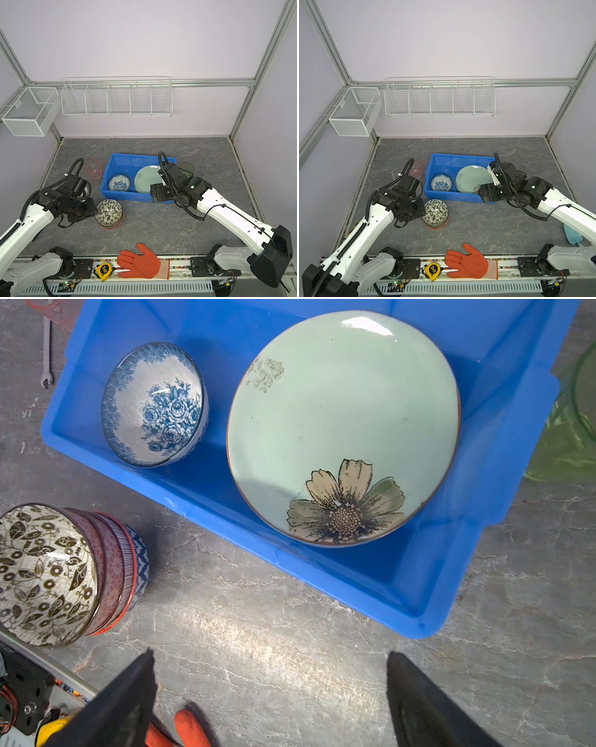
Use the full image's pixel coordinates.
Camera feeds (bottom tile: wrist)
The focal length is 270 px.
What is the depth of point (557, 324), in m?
0.157
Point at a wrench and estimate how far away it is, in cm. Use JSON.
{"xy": [47, 354], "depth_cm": 39.8}
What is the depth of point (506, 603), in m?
0.233
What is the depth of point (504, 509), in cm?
15.6
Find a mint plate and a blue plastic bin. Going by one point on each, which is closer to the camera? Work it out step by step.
Mint plate: pixel (338, 408), depth ≈ 25.1 cm
Blue plastic bin: pixel (172, 500), depth ≈ 21.1 cm
Depths: 21.1 < 25.1
Answer: blue plastic bin
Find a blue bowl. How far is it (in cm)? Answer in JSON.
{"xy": [155, 404], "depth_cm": 30.9}
